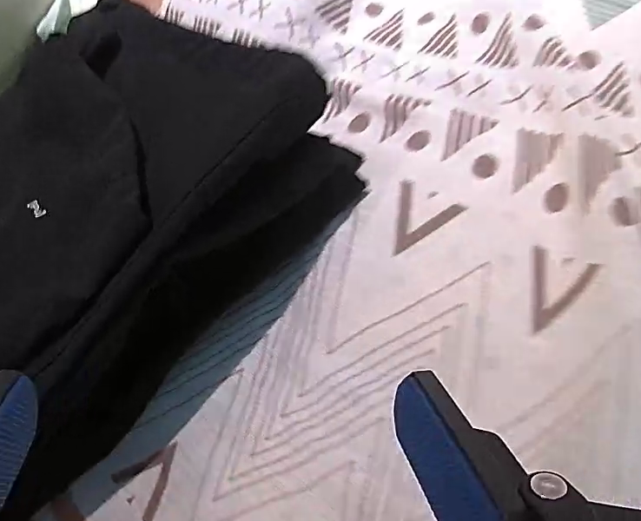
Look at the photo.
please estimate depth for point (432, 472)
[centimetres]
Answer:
10.5 cm.
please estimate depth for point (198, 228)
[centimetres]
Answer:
27.8 cm.
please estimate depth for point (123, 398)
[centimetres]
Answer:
31.7 cm.
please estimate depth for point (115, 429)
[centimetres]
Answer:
31.2 cm.
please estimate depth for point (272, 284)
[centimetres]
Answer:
34.7 cm.
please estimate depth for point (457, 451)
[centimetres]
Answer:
9.4 cm.
